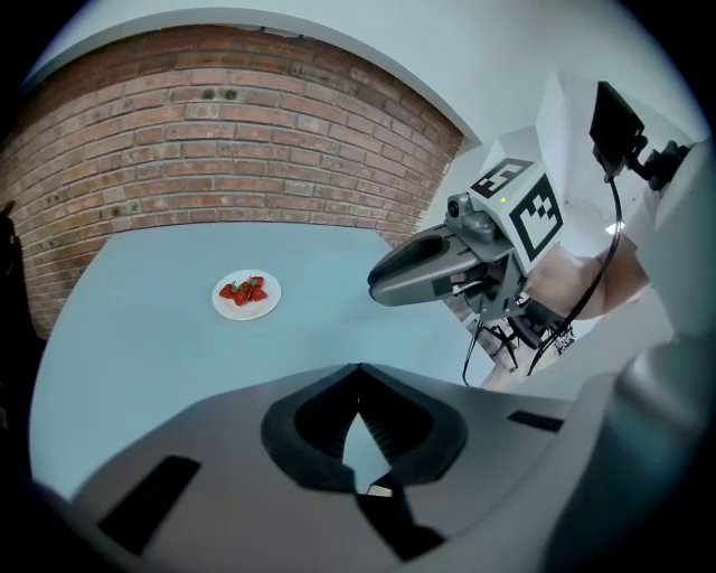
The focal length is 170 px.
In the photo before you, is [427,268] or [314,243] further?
[314,243]

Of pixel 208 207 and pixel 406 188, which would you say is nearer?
pixel 208 207

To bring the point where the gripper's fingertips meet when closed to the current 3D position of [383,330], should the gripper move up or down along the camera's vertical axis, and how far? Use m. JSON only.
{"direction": "down", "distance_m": 0.059}

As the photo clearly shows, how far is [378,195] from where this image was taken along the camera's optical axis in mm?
739

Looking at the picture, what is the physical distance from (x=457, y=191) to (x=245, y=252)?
102.3 centimetres

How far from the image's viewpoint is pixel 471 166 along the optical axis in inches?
26.59

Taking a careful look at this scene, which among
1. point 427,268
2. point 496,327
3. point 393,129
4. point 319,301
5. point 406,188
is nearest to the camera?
point 427,268

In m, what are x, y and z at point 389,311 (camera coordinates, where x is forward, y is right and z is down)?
(0.456, 0.088, 0.075)

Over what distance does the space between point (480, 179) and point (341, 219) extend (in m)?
0.68

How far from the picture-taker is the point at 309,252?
1.749ft

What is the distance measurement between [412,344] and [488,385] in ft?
5.15

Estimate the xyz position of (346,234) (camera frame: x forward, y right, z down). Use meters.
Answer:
(0.719, -0.051, -0.220)

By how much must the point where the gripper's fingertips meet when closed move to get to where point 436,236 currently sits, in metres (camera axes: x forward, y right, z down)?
(0.057, 0.076, -0.105)

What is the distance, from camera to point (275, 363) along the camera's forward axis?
0.26 metres

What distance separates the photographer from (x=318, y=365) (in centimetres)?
28.6

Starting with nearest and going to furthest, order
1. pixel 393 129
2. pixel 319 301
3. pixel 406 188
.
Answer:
pixel 319 301 → pixel 393 129 → pixel 406 188

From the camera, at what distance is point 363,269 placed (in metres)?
0.56

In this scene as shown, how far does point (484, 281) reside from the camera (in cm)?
13.3

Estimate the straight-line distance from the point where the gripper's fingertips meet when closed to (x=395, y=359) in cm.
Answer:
27.7

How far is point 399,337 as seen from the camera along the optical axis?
0.40m

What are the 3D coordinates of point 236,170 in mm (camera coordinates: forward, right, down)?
(418, -397, -374)

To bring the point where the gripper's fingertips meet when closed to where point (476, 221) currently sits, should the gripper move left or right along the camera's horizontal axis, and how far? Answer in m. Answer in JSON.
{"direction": "right", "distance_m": 0.093}

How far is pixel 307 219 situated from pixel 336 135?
1.132ft

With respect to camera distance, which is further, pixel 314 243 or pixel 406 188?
pixel 406 188

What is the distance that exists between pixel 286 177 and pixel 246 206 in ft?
0.59

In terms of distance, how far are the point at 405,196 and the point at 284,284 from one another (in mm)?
754

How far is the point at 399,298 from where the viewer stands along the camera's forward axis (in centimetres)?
15.3
